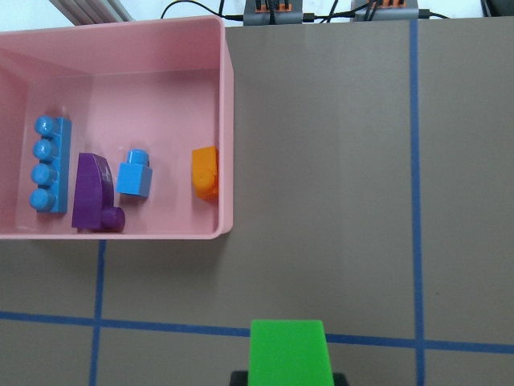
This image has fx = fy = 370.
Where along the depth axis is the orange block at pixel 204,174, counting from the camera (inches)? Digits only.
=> 16.7
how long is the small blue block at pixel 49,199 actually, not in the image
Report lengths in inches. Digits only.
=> 4.8
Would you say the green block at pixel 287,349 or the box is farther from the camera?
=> box
